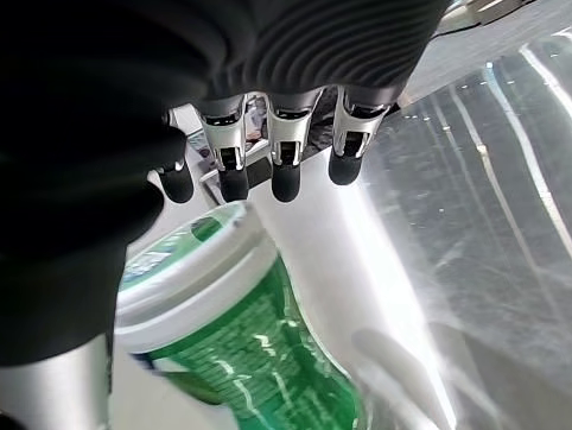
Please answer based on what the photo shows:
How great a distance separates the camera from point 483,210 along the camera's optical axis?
0.703 ft

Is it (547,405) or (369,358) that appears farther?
(369,358)

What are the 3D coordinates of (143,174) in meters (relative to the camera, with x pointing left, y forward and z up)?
(0.023, 0.060, 0.007)

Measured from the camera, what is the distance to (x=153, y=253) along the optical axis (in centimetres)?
11.4

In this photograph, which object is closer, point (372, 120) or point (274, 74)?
point (274, 74)

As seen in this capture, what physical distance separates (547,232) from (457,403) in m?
0.094

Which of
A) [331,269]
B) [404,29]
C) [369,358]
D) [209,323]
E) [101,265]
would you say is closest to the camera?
[101,265]

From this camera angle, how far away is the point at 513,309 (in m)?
0.162

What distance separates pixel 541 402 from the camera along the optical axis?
131 mm

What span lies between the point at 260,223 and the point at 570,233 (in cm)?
14.6

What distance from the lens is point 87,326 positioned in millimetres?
61

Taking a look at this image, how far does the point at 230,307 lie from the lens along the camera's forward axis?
0.362 feet

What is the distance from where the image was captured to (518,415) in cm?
13.1

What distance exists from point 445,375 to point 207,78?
146 millimetres

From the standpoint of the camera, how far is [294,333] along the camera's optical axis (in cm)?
12.3

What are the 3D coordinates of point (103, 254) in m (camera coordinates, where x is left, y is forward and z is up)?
(0.030, 0.059, -0.007)

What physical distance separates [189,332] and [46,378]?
0.165ft
